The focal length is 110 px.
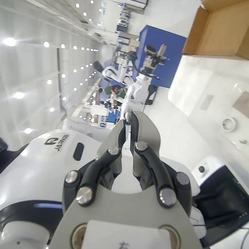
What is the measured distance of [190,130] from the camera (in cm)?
151.1

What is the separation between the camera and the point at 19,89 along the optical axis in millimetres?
3361

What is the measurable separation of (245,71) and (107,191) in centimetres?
51.5

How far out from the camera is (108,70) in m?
2.185

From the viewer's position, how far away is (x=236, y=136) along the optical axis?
0.337 m

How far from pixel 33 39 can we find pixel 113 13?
12.991 ft

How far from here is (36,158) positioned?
270 mm

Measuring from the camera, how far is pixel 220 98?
0.393 metres

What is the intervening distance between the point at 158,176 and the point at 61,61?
6188mm

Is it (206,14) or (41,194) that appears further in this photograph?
(206,14)

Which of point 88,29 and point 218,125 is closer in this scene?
point 218,125

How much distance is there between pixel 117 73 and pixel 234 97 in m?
2.028

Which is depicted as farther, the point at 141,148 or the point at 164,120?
the point at 164,120

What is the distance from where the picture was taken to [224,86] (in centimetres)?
39.1

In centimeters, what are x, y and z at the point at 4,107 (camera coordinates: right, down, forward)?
(-353.2, -48.1, 304.1)

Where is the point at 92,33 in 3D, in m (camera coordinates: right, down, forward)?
(-1.732, -5.031, 5.825)

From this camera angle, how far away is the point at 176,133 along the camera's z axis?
176.4 cm

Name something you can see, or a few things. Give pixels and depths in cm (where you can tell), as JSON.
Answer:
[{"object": "metal clip", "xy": [243, 141], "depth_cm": 31.7}, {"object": "white ring", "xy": [229, 124]}]
